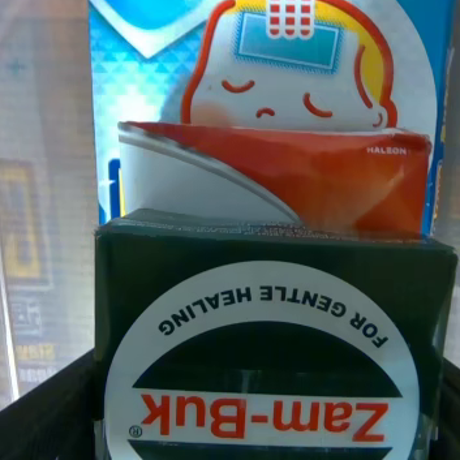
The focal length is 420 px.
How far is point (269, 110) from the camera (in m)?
0.122
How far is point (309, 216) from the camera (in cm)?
9.8
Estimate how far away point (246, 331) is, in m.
0.071
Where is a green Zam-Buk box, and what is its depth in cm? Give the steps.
Pixel: (270, 327)
Edge pixels: (96, 334), (441, 340)
Apparent size = sqrt((441 - 96)^2 + (340 - 334)^2) = 345 px
True size: about 5.9 cm
Depth = focal length * true size / apparent size = 420 * 5.9 / 345 = 7.2 cm
